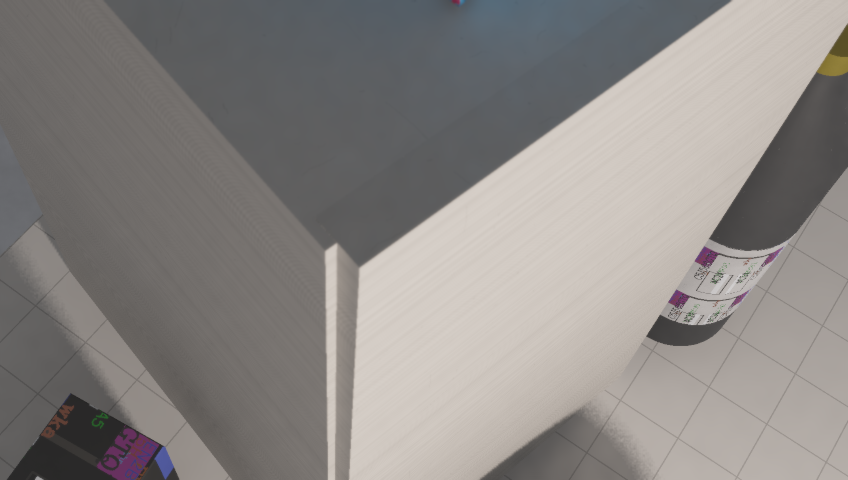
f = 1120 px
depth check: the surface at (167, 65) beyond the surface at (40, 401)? No
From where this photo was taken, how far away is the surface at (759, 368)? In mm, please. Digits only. 817
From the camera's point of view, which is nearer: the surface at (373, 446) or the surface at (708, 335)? surface at (373, 446)
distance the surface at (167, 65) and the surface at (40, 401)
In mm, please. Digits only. 532
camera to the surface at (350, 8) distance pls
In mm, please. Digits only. 310
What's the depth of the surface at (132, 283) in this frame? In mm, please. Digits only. 585
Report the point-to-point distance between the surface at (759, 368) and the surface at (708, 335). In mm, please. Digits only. 45
